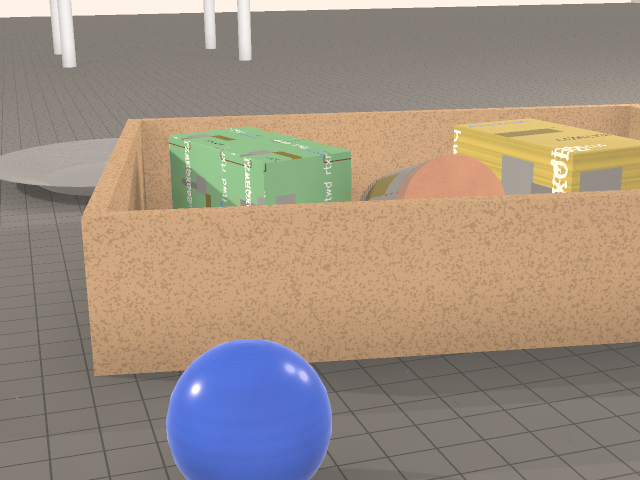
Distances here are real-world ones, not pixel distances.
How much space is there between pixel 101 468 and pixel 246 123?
1.280 feet

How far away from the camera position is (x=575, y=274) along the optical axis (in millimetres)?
444

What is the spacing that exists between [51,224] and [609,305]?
420 millimetres

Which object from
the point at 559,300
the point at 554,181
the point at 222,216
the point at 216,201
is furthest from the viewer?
the point at 216,201

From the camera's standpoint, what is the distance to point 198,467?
0.974ft

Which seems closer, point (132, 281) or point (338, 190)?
point (132, 281)

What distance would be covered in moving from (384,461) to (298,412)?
65 mm

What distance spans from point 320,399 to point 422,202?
14.6cm

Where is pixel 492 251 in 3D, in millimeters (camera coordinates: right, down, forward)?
(81, 5, 435)

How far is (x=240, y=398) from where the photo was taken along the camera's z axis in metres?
0.293

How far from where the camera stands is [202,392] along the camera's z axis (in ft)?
0.978

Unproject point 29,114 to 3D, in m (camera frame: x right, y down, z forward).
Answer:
(-0.396, -0.171, 1.264)

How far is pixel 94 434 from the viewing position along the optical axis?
0.372m

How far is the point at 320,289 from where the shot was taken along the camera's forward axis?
0.429 m

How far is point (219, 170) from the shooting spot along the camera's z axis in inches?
22.74

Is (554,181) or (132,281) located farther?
(554,181)

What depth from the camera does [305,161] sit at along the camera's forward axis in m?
0.549

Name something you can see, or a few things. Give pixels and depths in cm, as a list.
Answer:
- ball (249, 415): 29.2 cm
